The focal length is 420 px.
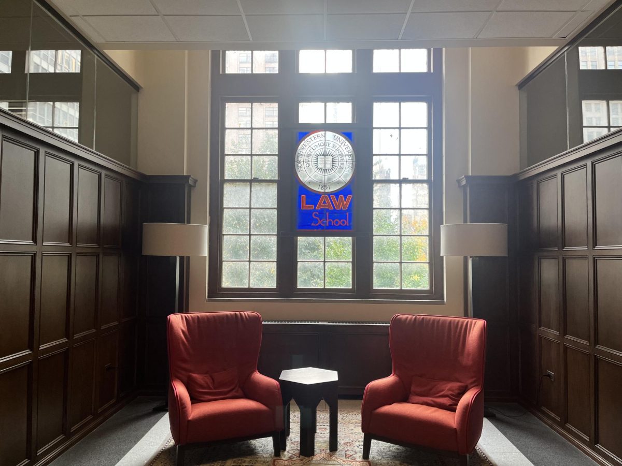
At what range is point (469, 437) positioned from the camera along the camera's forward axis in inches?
105

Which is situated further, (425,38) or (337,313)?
(337,313)

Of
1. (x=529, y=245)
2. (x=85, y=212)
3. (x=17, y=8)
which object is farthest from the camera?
(x=529, y=245)

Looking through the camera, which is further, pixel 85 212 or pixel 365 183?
pixel 365 183

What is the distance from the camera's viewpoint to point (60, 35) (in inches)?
124

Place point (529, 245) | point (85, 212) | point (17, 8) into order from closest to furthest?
point (17, 8) < point (85, 212) < point (529, 245)

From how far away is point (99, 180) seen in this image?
11.7 feet

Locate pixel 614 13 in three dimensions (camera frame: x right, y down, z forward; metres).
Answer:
(2.12, -1.53, 2.93)

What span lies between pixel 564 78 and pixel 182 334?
12.5ft

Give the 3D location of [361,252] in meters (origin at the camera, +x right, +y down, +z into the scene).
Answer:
(0.54, 0.22, 4.54)

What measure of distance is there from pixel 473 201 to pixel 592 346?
174 centimetres

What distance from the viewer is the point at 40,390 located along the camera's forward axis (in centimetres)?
278

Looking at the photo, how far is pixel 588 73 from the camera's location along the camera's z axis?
3.25 m

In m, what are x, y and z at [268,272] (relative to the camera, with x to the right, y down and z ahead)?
(-0.47, 0.43, 4.59)

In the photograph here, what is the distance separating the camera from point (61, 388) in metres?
3.02

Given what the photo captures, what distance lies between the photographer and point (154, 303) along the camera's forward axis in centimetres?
434

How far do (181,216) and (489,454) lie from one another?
3.45 metres

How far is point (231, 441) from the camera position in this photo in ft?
9.39

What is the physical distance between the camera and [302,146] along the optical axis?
15.1ft

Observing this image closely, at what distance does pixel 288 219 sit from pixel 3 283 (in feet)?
8.72

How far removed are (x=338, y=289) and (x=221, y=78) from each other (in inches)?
105

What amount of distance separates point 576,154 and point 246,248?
3.16 metres

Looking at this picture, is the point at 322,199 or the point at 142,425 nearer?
the point at 142,425
